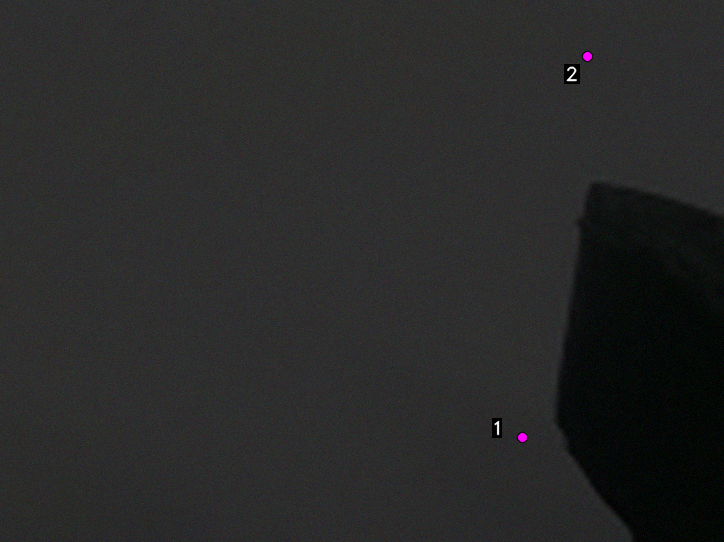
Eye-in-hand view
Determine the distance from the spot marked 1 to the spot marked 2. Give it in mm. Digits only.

89

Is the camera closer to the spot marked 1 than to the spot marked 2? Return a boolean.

true

